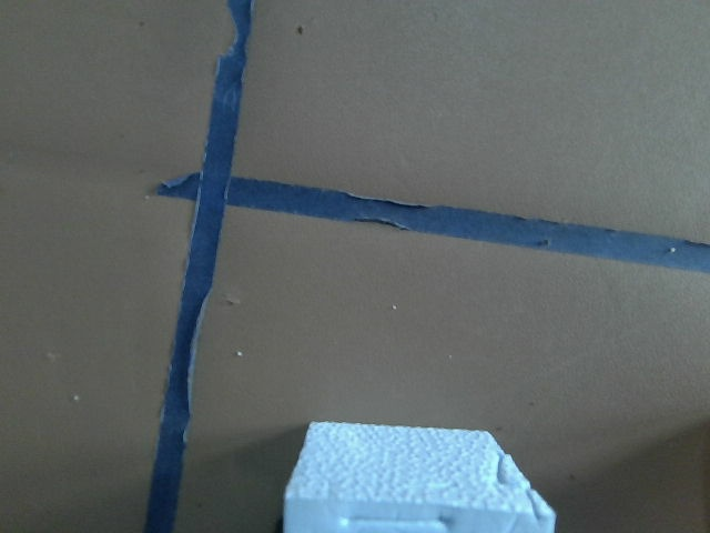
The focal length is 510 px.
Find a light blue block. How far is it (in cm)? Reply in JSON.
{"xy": [363, 478], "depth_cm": 12.2}
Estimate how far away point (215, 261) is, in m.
0.174
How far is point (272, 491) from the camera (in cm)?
17.1
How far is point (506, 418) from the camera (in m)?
0.170
